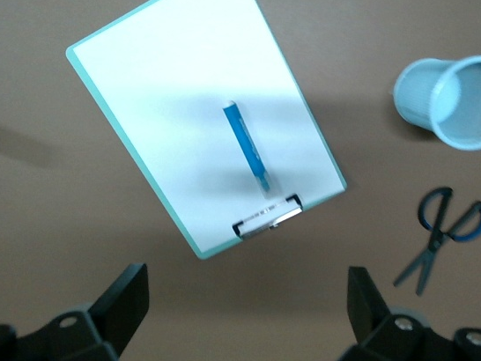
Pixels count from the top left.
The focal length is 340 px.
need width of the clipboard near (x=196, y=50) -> Around 221 millimetres, I'd say.
